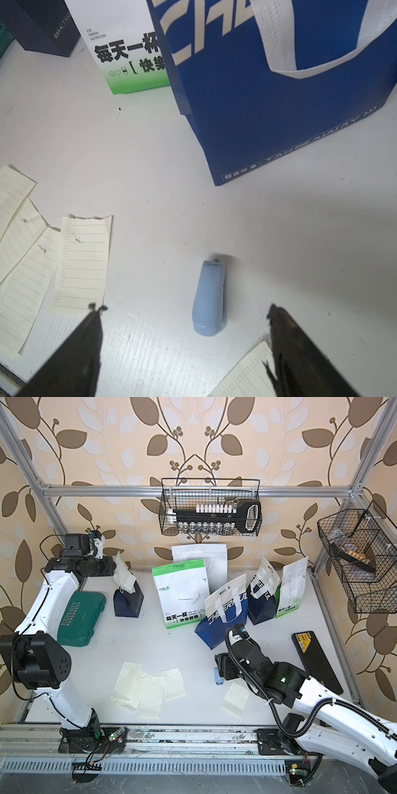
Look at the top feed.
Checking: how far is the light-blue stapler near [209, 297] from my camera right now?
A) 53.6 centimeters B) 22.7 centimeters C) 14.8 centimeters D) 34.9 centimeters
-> B)
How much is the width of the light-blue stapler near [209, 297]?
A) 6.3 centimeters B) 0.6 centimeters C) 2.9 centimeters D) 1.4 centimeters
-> C)
